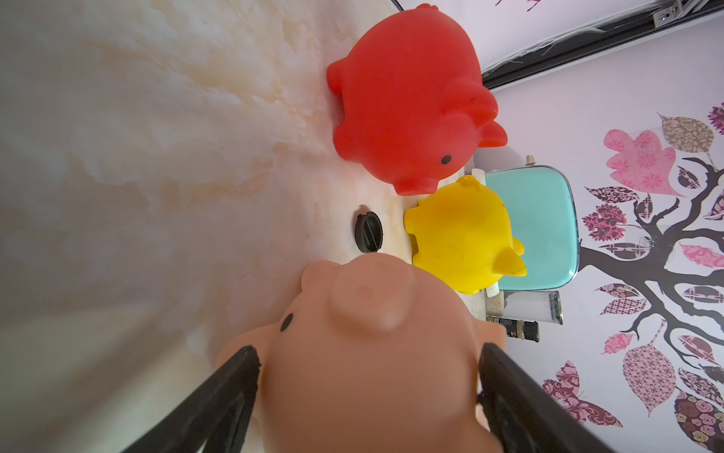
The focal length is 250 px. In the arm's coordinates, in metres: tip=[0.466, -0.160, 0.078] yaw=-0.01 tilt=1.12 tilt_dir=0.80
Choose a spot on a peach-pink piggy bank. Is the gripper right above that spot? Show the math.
Peach-pink piggy bank: pixel (370, 350)
Going straight down, the gripper lands at: (364, 360)
Offset right in the picture ≈ -0.012 m, ignoring height (the point only appears right of the landing spot because of the viewpoint)
Offset up in the picture ≈ 0.007 m
Picture right, in the arm's axes = (cos(yaw), sin(yaw)) = (cos(-0.01), sin(-0.01)) = (1.000, -0.010)
Picture up, in the arm's axes = (-sin(yaw), cos(yaw)) = (0.010, 1.000)
Move = offset right × picture right + offset up × picture up = -0.012 × (1.000, -0.010) + 0.007 × (0.010, 1.000) = (-0.012, 0.007) m
New position = tip + move = (0.466, -0.160) + (-0.012, 0.007) = (0.454, -0.153) m
Length of the move = √((-0.012)² + 0.007²) = 0.014 m
Lined up (within 0.02 m)? 0.014 < 0.02, so yes
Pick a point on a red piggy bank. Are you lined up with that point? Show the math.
Red piggy bank: pixel (421, 107)
Going straight down, the gripper lands at: (364, 360)
Offset right in the picture ≈ 0.043 m
Offset up in the picture ≈ 0.123 m
Picture right, in the arm's axes = (cos(yaw), sin(yaw)) = (cos(-0.01), sin(-0.01)) = (1.000, -0.010)
Picture up, in the arm's axes = (-sin(yaw), cos(yaw)) = (0.010, 1.000)
Move = offset right × picture right + offset up × picture up = 0.043 × (1.000, -0.010) + 0.123 × (0.010, 1.000) = (0.044, 0.123) m
New position = tip + move = (0.466, -0.160) + (0.044, 0.123) = (0.510, -0.037) m
Length of the move = √(0.044² + 0.123²) = 0.131 m
Lined up (within 0.02 m)? 0.131 ≥ 0.02, so no
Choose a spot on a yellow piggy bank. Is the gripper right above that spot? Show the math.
Yellow piggy bank: pixel (458, 222)
Going straight down, the gripper lands at: (364, 360)
Offset right in the picture ≈ 0.171 m
Offset up in the picture ≈ 0.083 m
Picture right, in the arm's axes = (cos(yaw), sin(yaw)) = (cos(-0.01), sin(-0.01)) = (1.000, -0.010)
Picture up, in the arm's axes = (-sin(yaw), cos(yaw)) = (0.010, 1.000)
Move = offset right × picture right + offset up × picture up = 0.171 × (1.000, -0.010) + 0.083 × (0.010, 1.000) = (0.172, 0.081) m
New position = tip + move = (0.466, -0.160) + (0.172, 0.081) = (0.638, -0.079) m
Length of the move = √(0.172² + 0.081²) = 0.190 m
Lined up (within 0.02 m)? 0.190 ≥ 0.02, so no
